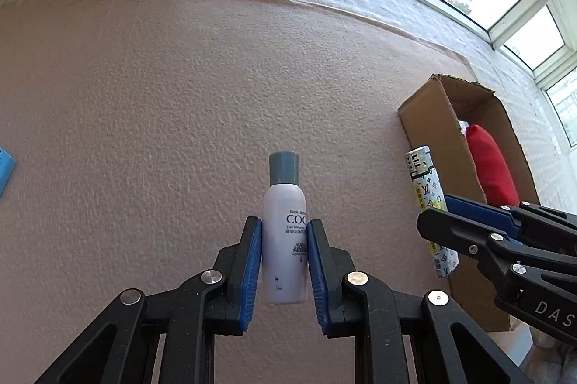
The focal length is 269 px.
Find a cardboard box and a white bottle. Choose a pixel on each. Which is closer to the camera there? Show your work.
Cardboard box: pixel (427, 118), depth ≈ 23.0 cm
White bottle: pixel (284, 241), depth ≈ 10.9 cm
Depths: 10.9 < 23.0
Closer: white bottle
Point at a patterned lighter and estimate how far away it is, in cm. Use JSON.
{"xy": [428, 188], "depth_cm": 13.9}
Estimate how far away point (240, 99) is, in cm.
20.7
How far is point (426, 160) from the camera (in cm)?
14.1
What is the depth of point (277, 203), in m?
0.116
